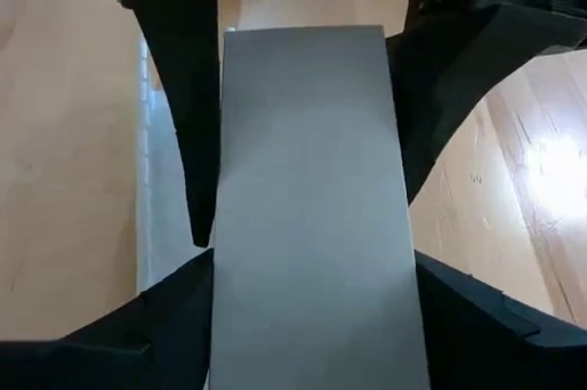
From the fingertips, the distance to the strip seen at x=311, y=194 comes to 28 mm.
